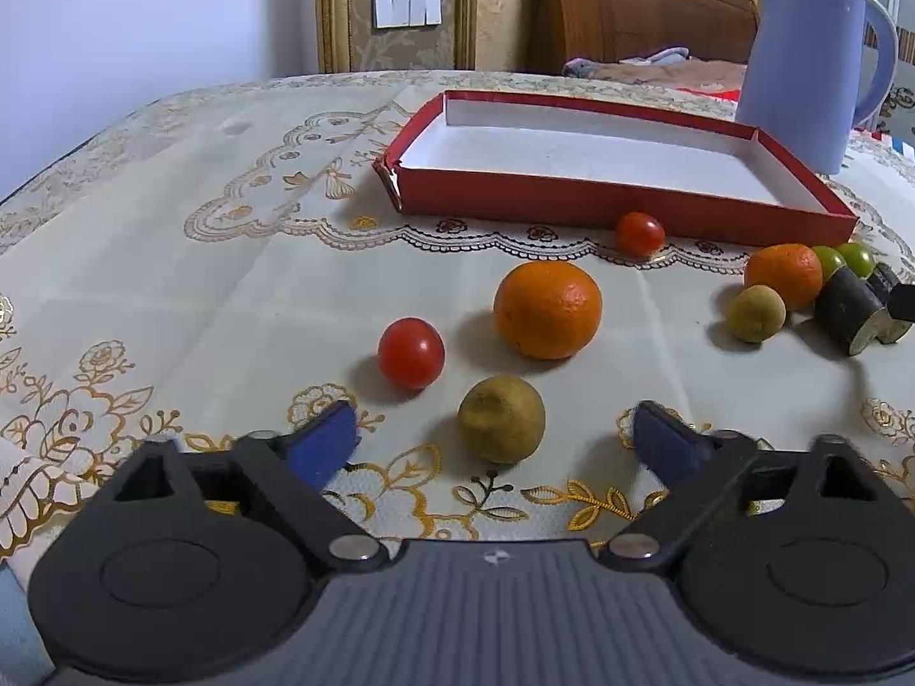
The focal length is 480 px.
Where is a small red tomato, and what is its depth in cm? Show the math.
Position in the image: (639, 233)
Opposite edges: (640, 211), (640, 260)
Size in pixels = 260 − 211 = 49 px
True size ≈ 2.7 cm
Distance from the camera = focal length × true size ÷ size in pixels = 480 × 2.7 ÷ 49 = 26.4 cm
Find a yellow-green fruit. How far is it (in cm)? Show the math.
Position in the image: (501, 418)
Opposite edges: (483, 380), (523, 459)
Size in pixels = √((523 − 483)² + (459 − 380)²) = 89 px
True size ≈ 2.8 cm
Distance from the camera = focal length × true size ÷ size in pixels = 480 × 2.8 ÷ 89 = 15.1 cm
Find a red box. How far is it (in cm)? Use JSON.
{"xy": [627, 200], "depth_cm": 26.8}
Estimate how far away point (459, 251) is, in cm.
25.8
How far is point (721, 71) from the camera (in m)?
1.50
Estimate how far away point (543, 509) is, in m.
0.14
